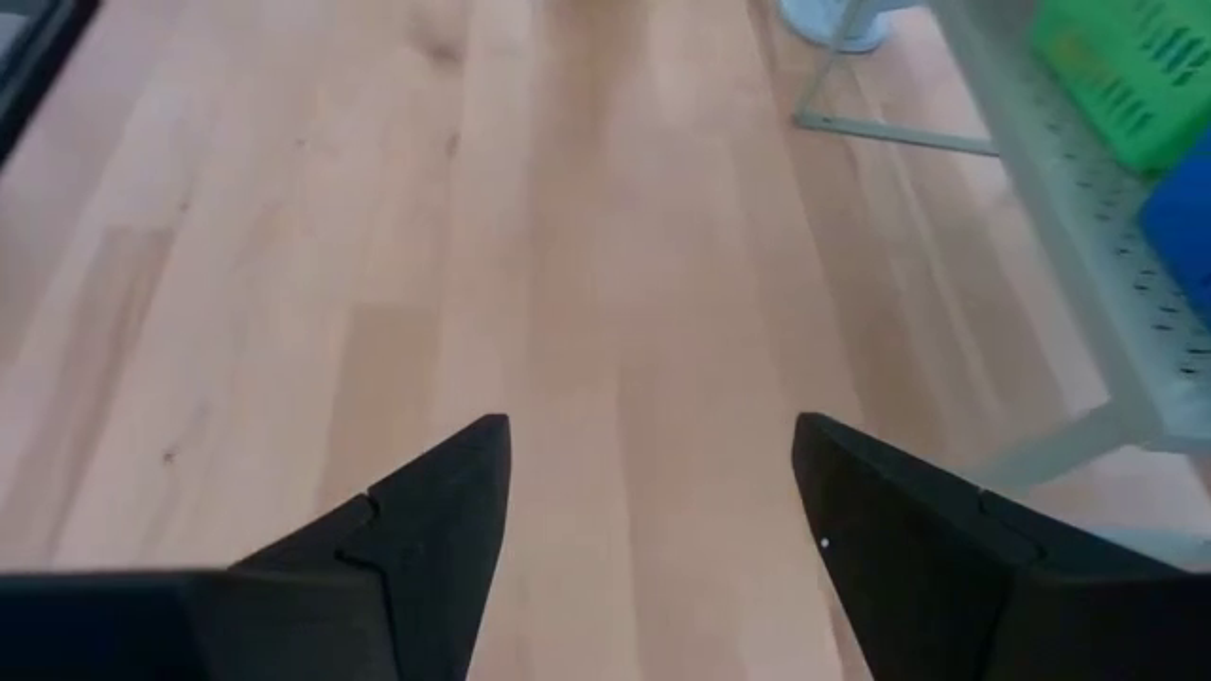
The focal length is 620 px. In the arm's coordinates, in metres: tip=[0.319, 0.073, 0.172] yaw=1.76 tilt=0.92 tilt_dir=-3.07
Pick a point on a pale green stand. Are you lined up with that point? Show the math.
Pale green stand: at (1060, 226)
Where the gripper would land if lowered straight down: (559, 603)
Error right in the image ≈ 0.165 m
Error up in the image ≈ 0.110 m
Image right, in the arm's axes = (cos(yaw), sin(yaw)) = (cos(1.76), sin(1.76)) = (-0.188, 0.982)
Image up, in the arm's axes = (-sin(yaw), cos(yaw)) = (-0.982, -0.188)
Move = error right × image right + error up × image up = 0.165 × (-0.188, 0.982) + 0.110 × (-0.982, -0.188) = (-0.139, 0.141) m
New position = tip + move = (0.319, 0.073) + (-0.139, 0.141) = (0.180, 0.214) m
Length of the move = √((-0.139)² + 0.141²) = 0.198 m
Lined up (within 0.02 m)? 0.198 ≥ 0.02, so no
